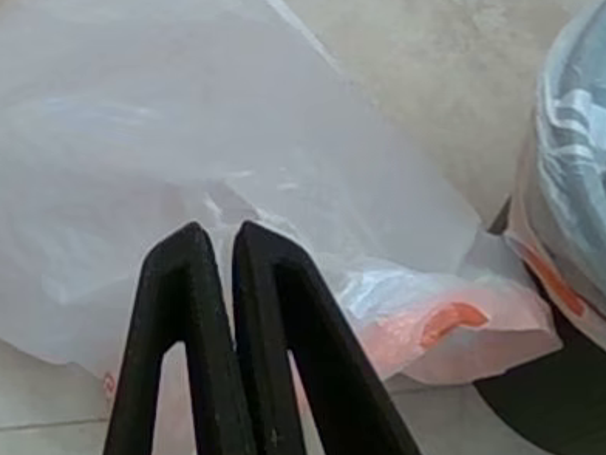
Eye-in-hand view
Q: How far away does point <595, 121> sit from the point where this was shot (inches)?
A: Approximately 19.8 in.
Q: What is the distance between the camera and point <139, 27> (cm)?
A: 65.8 cm.
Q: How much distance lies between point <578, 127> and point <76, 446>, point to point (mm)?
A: 360 mm or so.
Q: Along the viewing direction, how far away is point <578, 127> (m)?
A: The camera is 0.492 m from point <578, 127>.
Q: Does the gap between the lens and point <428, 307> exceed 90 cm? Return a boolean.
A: false
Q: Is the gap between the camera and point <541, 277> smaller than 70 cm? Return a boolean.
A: true
